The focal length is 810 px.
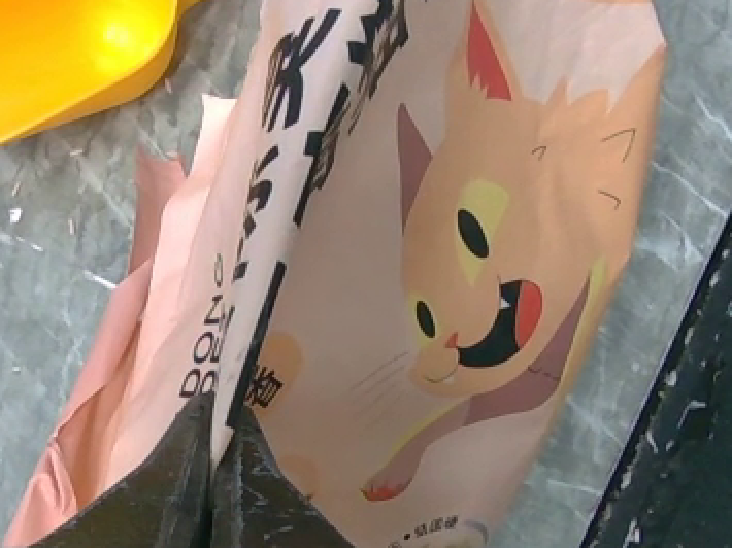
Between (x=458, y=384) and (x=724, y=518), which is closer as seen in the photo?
(x=458, y=384)

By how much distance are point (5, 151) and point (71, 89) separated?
0.053m

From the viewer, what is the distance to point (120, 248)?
321 mm

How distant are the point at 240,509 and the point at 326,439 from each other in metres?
0.084

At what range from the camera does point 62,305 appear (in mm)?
316

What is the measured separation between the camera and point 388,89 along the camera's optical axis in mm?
166

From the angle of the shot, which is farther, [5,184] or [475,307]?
[5,184]

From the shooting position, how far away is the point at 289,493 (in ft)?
0.322

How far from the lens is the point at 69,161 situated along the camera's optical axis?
33.4cm

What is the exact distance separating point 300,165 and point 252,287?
21mm

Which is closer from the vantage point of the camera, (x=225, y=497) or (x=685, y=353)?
(x=225, y=497)

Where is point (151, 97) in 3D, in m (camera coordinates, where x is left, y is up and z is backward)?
(0.091, 0.075, -0.339)

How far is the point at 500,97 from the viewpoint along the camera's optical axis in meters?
0.199

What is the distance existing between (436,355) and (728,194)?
17.0cm

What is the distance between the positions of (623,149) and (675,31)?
13.1cm

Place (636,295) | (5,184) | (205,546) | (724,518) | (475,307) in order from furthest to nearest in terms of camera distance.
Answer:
(5,184)
(636,295)
(724,518)
(475,307)
(205,546)

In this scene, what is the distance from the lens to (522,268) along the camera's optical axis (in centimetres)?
20.8

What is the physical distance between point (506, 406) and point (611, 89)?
0.085 meters

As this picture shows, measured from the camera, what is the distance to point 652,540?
277 millimetres

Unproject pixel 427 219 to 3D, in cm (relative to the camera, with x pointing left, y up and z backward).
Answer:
(-1.3, 1.2, -18.3)

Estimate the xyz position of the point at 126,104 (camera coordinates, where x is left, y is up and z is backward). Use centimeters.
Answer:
(10.2, 7.3, -33.9)

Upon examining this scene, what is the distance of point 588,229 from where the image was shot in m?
0.223

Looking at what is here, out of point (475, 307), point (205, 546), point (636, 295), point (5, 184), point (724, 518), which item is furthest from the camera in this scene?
point (5, 184)
